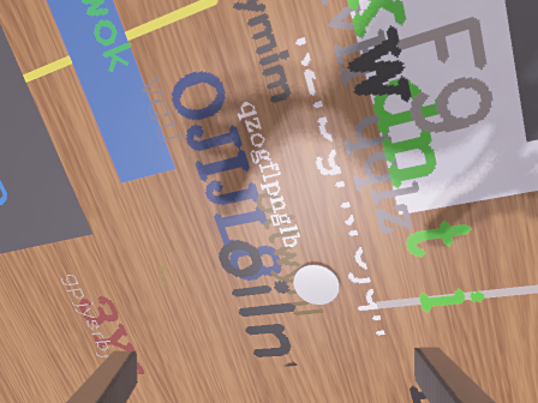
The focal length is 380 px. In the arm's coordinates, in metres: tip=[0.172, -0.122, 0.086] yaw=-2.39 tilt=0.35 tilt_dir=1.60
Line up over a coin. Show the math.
Coin: at (316, 283)
Spot straight below the gripper: (305, 254)
Error right in the picture ≈ 0.005 m
Error up in the picture ≈ -0.013 m
Picture right, in the arm's axes = (cos(yaw), sin(yaw)) = (cos(-2.39), sin(-2.39)) = (-0.731, -0.683)
Picture up, in the arm's axes = (-sin(yaw), cos(yaw)) = (0.683, -0.731)
Move = error right × picture right + error up × picture up = 0.005 × (-0.731, -0.683) + (-0.013) × (0.683, -0.731) = (-0.013, 0.006) m
Target = tip + move = (0.172, -0.122) + (-0.013, 0.006) = (0.159, -0.116) m
Length of the move = √((-0.013)² + 0.006²) = 0.014 m
Lined up already (within 0.02 m)? 0.014 < 0.02, so yes
